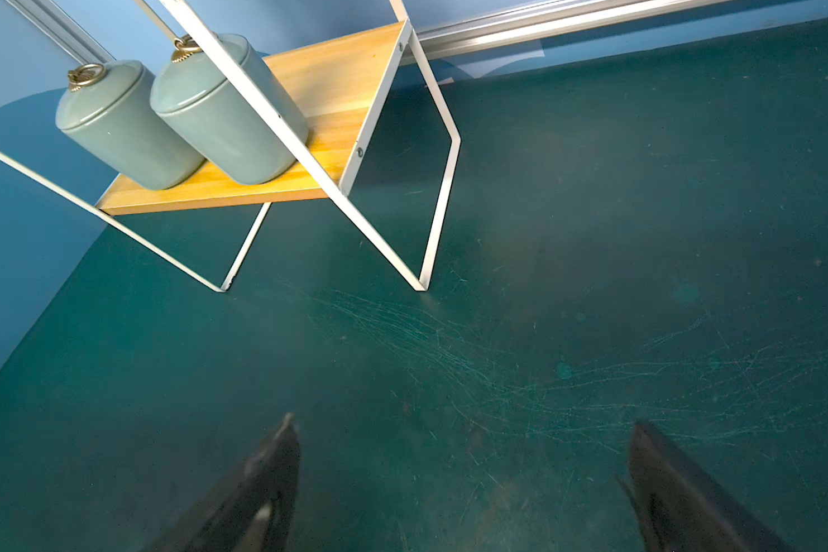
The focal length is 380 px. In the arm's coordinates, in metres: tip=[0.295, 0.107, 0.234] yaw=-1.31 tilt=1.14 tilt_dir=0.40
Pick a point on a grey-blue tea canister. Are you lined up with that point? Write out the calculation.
Grey-blue tea canister: pixel (104, 114)
Spot straight below the gripper: (552, 515)
Gap right in the image ≈ -0.283 m
Gap up in the image ≈ 0.231 m
Image right, in the arm's axes = (cos(yaw), sin(yaw)) = (cos(-1.31), sin(-1.31)) = (0.258, -0.966)
Image up, in the arm's axes = (-sin(yaw), cos(yaw)) = (0.966, 0.258)
Move = gap right * image right + gap up * image up = -0.283 * (0.258, -0.966) + 0.231 * (0.966, 0.258) = (0.150, 0.333) m
New position = tip + move = (0.295, 0.107) + (0.150, 0.333) = (0.445, 0.440) m
Length of the move = sqrt(0.150^2 + 0.333^2) = 0.365 m
Lined up (within 0.02 m)? 0.365 >= 0.02, so no
